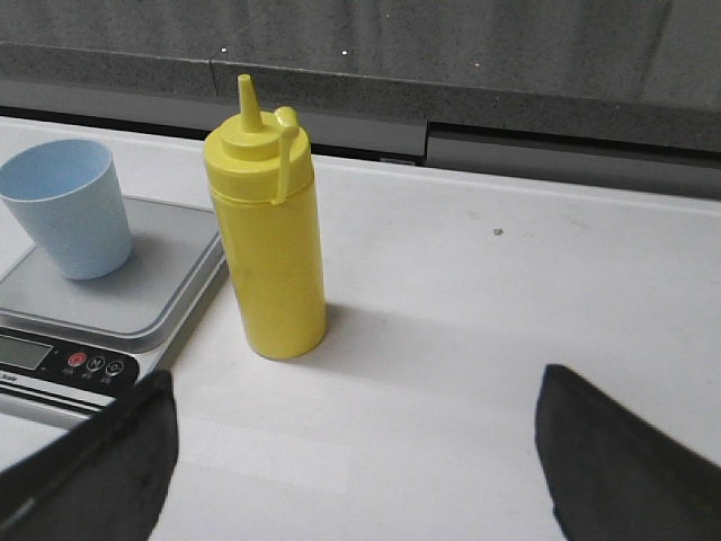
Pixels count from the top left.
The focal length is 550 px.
> How much is the width of the bottle?
A. 2.3 in
B. 3.2 in
C. 1.6 in
A
> From where this photo was taken, how far away is the cup?
A. 15.1 in
B. 28.8 in
A
> What's the distance from my viewpoint to the scale?
A. 10.0 in
B. 4.1 in
C. 15.7 in
D. 6.4 in
C
